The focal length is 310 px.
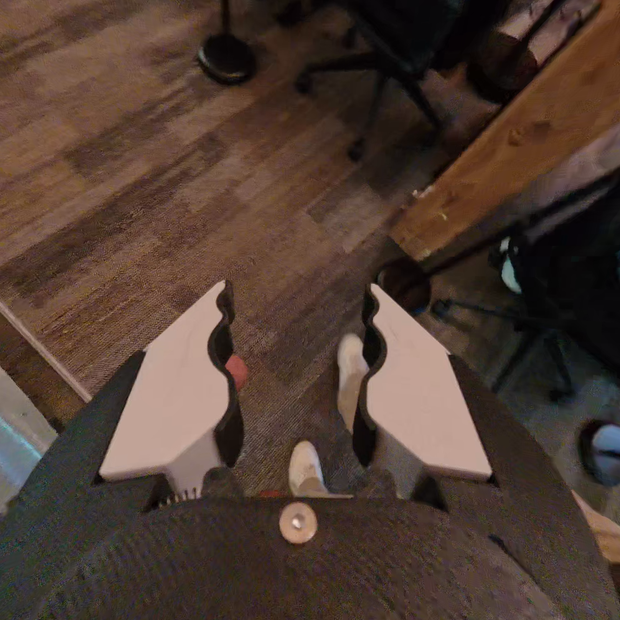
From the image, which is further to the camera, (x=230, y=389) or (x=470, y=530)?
(x=230, y=389)

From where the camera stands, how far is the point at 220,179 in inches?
48.39

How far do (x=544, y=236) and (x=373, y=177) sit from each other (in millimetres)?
712

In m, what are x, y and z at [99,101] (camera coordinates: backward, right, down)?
(-1.190, -0.826, -0.810)

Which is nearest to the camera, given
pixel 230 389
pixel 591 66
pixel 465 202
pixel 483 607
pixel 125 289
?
pixel 483 607

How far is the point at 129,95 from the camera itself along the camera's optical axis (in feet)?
4.01

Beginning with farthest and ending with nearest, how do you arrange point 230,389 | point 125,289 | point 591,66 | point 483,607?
point 125,289
point 591,66
point 230,389
point 483,607

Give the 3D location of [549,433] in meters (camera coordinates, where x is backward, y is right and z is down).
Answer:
(-1.298, 0.986, 0.513)

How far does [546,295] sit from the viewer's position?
1.22 metres

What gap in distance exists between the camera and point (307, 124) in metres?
1.38

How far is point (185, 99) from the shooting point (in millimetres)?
1273

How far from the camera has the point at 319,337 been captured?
1172 mm

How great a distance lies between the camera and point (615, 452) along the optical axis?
127.9cm

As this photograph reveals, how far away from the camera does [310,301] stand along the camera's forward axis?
1.20 m

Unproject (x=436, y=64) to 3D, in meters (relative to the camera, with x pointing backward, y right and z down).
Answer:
(-1.087, 0.431, -0.847)

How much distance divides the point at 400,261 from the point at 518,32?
1.65 m

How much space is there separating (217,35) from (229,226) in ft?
2.88

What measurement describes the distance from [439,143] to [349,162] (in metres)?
0.50

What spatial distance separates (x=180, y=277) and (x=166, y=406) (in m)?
1.14

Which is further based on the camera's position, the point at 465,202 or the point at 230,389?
the point at 465,202

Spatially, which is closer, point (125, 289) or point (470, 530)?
point (470, 530)

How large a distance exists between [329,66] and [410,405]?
5.329ft

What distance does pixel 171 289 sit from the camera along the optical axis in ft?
3.59
